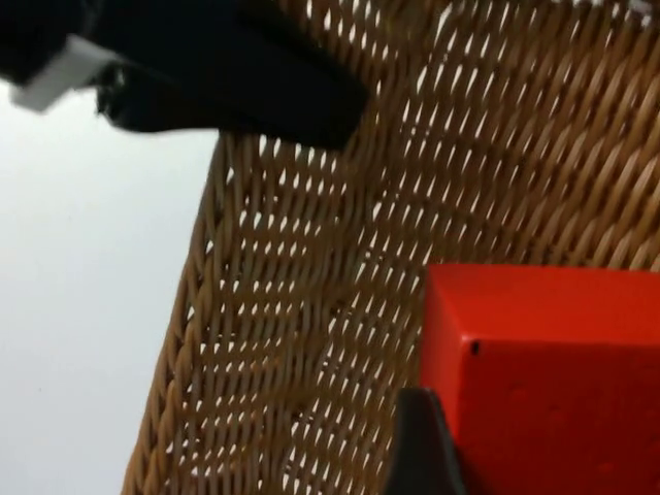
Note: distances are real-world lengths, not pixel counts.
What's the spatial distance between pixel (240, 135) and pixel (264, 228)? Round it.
About 3 cm.

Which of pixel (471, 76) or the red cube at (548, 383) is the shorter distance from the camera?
The red cube at (548, 383).

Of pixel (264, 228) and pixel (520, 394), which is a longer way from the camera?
Pixel (264, 228).

